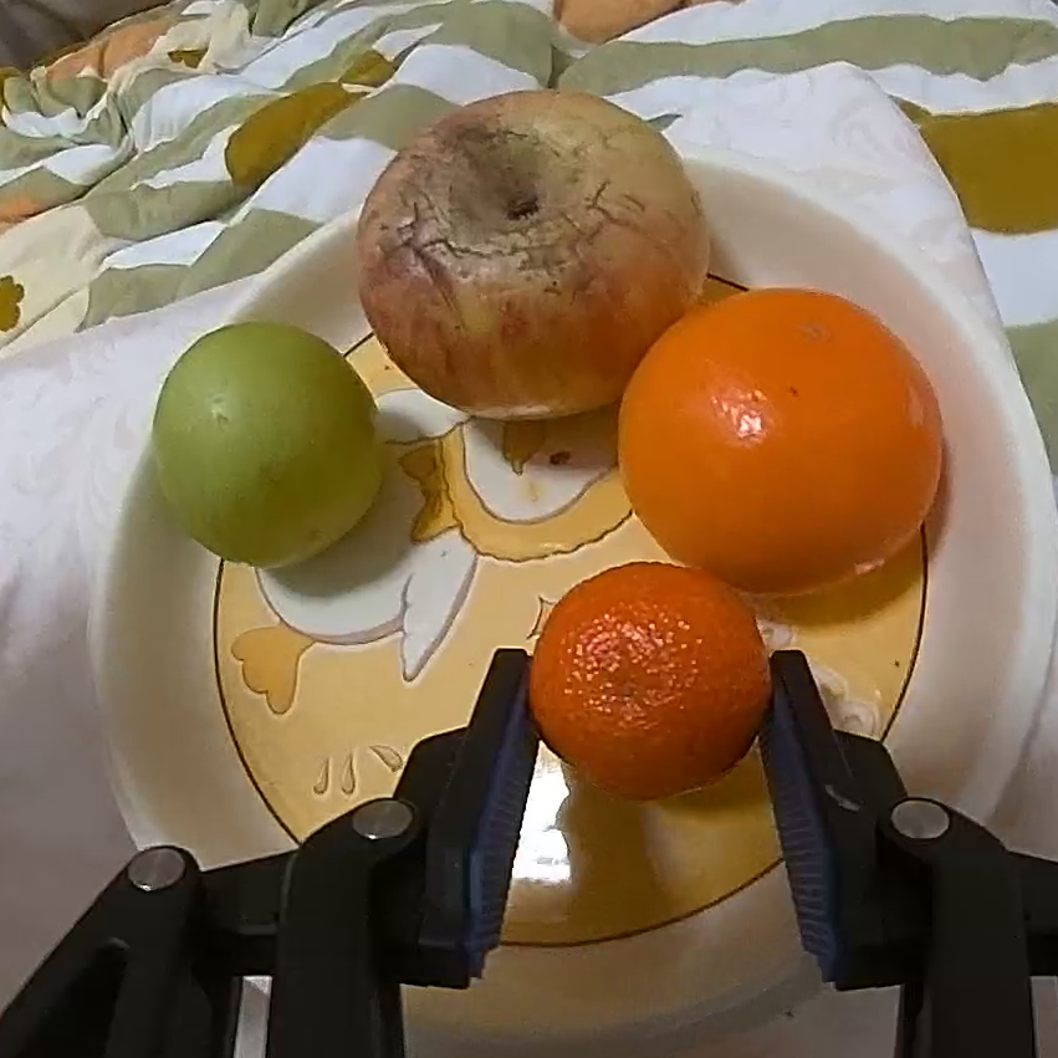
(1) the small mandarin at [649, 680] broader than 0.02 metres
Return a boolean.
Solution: True
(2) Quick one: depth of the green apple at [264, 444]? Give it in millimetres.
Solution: That's 132 millimetres.
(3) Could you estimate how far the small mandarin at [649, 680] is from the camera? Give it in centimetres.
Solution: Estimated at 10 centimetres.
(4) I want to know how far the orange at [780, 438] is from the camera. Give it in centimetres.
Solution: 12 centimetres or so.
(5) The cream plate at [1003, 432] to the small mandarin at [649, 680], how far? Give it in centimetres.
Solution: That's roughly 8 centimetres.
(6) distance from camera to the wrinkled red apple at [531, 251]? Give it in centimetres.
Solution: The wrinkled red apple at [531, 251] sits about 13 centimetres away.
